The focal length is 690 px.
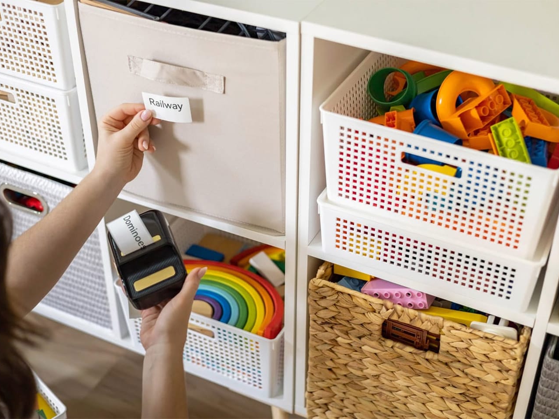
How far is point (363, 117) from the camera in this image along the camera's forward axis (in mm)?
1127

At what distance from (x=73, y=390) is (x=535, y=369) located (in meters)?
1.00

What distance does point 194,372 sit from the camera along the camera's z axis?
1.42m

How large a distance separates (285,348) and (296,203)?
0.32 meters

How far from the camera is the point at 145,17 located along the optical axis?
1.06 meters

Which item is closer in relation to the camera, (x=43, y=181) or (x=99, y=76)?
(x=99, y=76)

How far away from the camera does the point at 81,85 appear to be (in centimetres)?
116

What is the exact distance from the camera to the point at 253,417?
1470 mm

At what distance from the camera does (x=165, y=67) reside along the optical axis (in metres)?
1.03

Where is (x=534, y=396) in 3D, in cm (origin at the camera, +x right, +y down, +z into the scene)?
(42, 31, 112)

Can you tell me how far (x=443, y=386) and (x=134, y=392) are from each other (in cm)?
73

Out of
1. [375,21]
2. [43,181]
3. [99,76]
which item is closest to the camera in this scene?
[375,21]

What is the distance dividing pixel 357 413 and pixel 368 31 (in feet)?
2.24

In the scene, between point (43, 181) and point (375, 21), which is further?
point (43, 181)

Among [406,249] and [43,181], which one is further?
[43,181]

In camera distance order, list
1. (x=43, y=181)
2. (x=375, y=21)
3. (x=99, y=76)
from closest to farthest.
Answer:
(x=375, y=21)
(x=99, y=76)
(x=43, y=181)

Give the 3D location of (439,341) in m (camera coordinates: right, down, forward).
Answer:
(0.25, 0.21, 1.07)

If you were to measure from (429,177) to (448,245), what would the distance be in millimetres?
105

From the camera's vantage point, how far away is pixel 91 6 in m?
1.06

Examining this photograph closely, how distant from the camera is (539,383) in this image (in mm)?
1035

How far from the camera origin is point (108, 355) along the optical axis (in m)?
1.61

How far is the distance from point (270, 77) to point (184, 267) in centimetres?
34

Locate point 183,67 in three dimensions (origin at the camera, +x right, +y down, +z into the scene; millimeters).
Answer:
(-143, -211, 1023)
